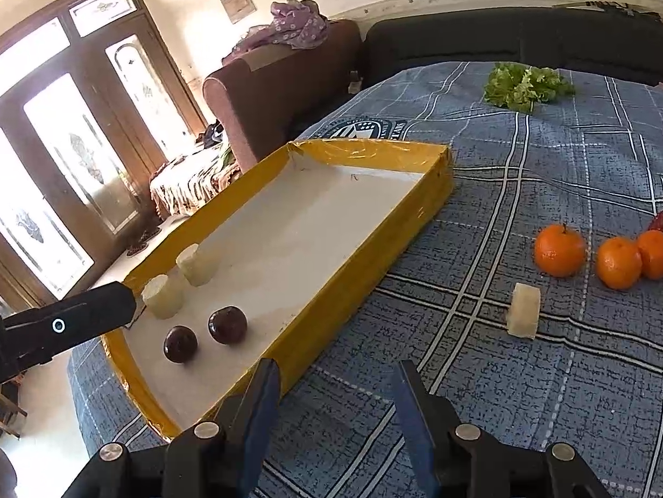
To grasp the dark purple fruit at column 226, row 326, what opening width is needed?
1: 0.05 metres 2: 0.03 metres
2: 0.03 metres
